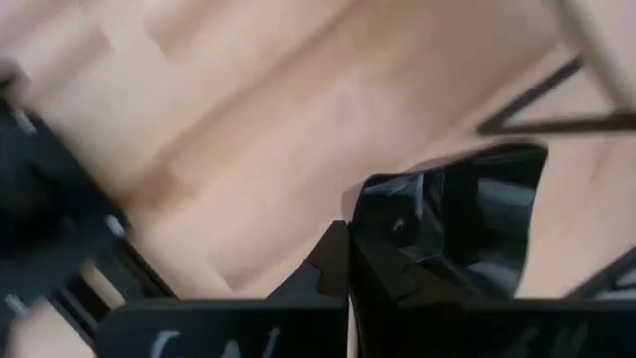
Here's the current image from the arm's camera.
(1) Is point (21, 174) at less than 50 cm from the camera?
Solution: yes
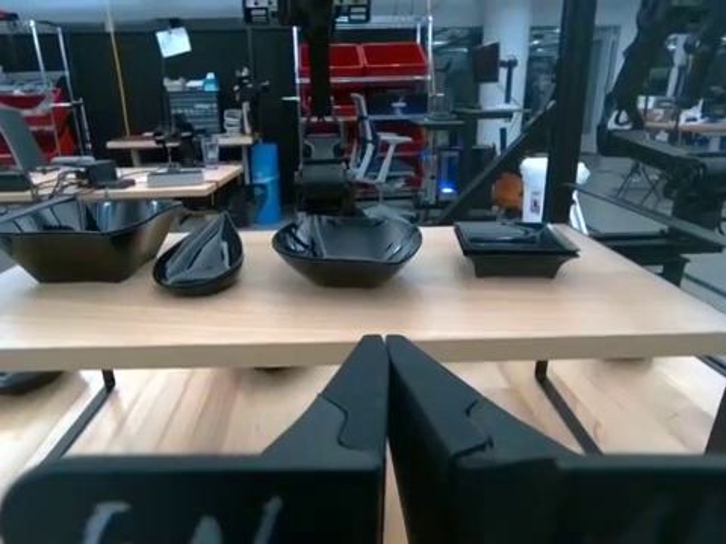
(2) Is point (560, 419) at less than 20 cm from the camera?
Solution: no
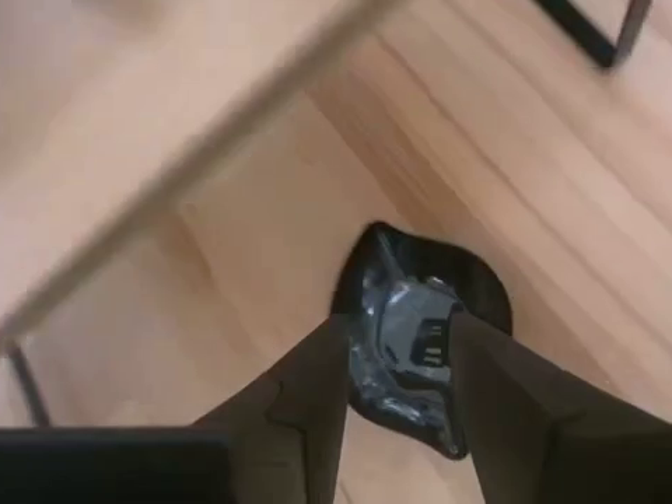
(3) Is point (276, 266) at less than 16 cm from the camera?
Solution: no
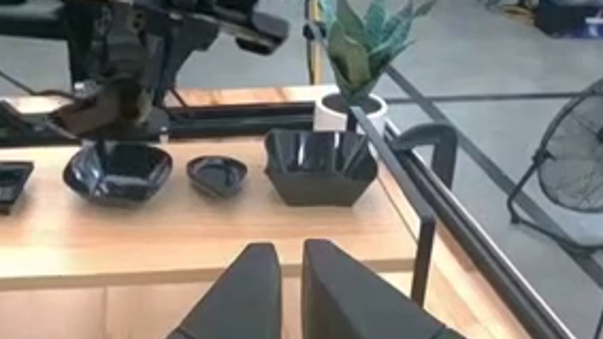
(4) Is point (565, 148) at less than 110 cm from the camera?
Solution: no
